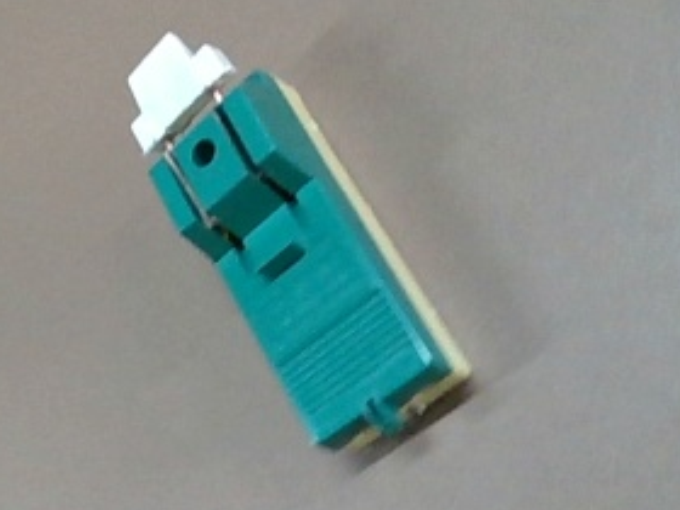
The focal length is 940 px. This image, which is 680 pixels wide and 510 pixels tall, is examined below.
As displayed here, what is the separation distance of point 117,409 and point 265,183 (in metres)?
0.115

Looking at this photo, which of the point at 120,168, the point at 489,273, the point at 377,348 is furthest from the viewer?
the point at 120,168

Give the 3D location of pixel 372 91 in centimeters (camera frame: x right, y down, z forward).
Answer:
(0.9, -5.2, 31.5)

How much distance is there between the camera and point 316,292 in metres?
0.272

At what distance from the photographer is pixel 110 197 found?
1.191ft

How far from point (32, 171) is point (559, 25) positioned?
0.218 m

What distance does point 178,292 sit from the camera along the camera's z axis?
1.102 feet

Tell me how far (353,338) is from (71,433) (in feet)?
0.465

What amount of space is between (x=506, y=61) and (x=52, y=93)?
0.196 meters

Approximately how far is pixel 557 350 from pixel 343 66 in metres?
0.119

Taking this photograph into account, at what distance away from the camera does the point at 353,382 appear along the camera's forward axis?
0.263m

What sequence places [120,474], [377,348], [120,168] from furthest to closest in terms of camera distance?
1. [120,168]
2. [120,474]
3. [377,348]

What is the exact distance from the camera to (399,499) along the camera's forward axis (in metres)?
0.279

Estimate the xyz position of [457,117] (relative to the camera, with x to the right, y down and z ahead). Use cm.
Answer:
(3.4, -4.1, 29.8)

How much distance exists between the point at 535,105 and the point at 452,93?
27mm

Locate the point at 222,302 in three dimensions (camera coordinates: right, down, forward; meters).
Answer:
(-0.041, 0.017, 0.326)

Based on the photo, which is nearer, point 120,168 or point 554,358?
point 554,358

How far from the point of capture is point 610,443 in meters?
0.255

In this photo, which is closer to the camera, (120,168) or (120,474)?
(120,474)

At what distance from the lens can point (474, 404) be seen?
0.901 feet

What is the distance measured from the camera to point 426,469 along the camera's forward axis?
0.276 meters

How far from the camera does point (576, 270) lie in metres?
0.270
